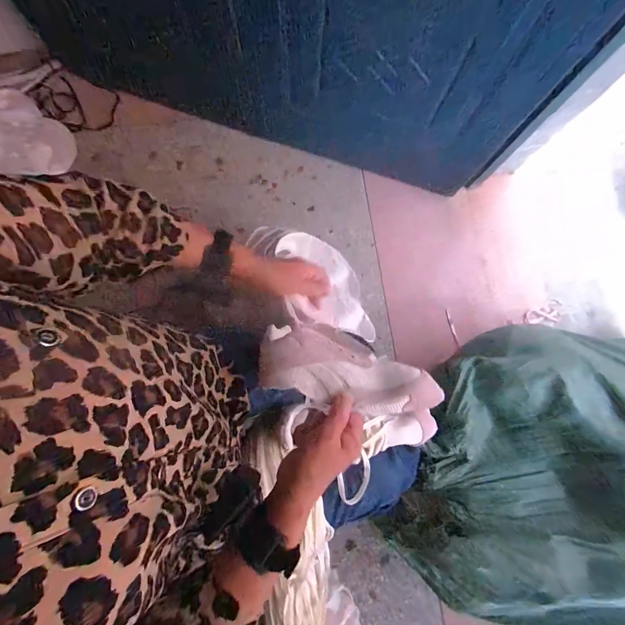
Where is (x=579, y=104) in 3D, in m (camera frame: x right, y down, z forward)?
(0.670, -0.522, 0.815)

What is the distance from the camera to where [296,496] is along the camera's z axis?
30.7 centimetres

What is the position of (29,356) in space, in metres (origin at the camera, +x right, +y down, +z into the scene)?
(-0.161, 0.025, 0.186)

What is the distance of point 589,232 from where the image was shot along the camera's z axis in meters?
1.266

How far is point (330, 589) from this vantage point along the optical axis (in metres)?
0.774

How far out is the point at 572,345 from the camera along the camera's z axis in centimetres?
78.6

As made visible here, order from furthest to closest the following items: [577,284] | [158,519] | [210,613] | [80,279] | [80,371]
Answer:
[577,284]
[80,279]
[210,613]
[158,519]
[80,371]

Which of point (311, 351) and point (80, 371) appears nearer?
point (80, 371)

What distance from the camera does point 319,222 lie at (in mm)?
1010

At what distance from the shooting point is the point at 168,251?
0.379 meters

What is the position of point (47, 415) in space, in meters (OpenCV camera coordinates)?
(-0.150, 0.058, 0.184)

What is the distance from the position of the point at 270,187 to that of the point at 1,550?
99.2 cm

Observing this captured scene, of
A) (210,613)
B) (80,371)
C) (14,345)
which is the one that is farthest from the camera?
(210,613)

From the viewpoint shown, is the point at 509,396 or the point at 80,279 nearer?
the point at 80,279

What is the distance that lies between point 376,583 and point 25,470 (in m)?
1.043

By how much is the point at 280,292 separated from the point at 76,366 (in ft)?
0.919

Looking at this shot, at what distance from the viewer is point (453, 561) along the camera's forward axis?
2.296 ft

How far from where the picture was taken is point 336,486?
501mm

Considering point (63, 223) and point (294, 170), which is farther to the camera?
point (294, 170)

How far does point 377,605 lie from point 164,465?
0.979 m

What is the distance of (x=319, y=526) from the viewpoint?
47.0 cm

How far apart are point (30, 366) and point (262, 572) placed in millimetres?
257

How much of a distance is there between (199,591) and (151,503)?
11.7cm
